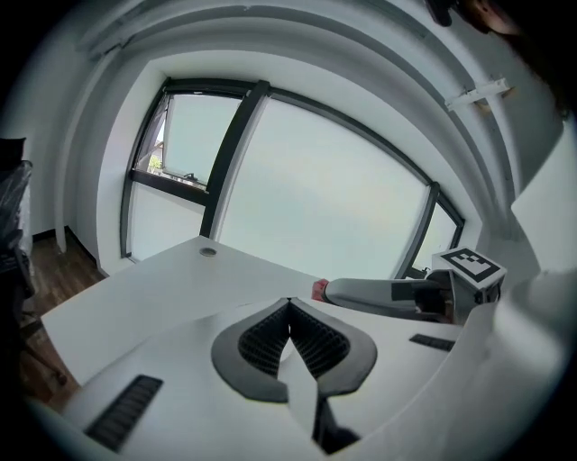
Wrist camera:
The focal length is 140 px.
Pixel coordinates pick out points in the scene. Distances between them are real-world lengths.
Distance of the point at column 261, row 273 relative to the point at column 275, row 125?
About 93.2 centimetres
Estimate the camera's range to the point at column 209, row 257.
About 43.4 centimetres
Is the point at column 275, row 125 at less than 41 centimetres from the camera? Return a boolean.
False
